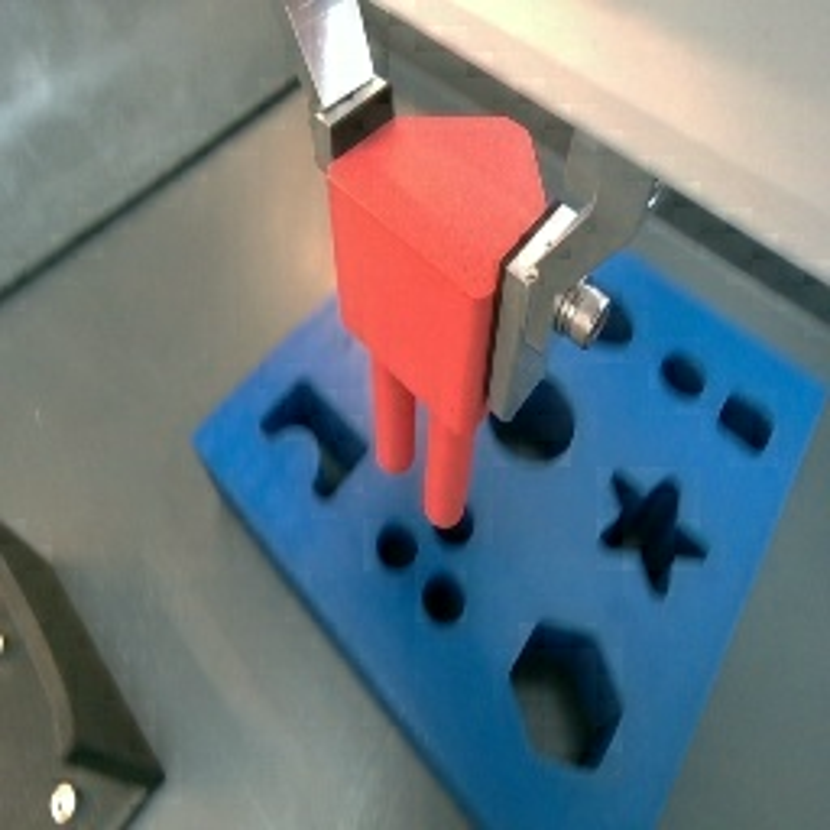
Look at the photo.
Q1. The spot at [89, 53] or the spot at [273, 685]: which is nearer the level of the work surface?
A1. spot at [273, 685]

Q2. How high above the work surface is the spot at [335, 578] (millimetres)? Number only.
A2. 49

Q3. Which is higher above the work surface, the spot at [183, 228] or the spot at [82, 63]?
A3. spot at [82, 63]

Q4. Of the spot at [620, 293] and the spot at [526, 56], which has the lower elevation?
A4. spot at [620, 293]

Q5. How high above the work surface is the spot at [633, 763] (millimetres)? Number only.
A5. 49

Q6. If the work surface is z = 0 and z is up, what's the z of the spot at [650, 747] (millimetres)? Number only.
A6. 49

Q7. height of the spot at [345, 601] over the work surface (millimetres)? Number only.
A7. 49

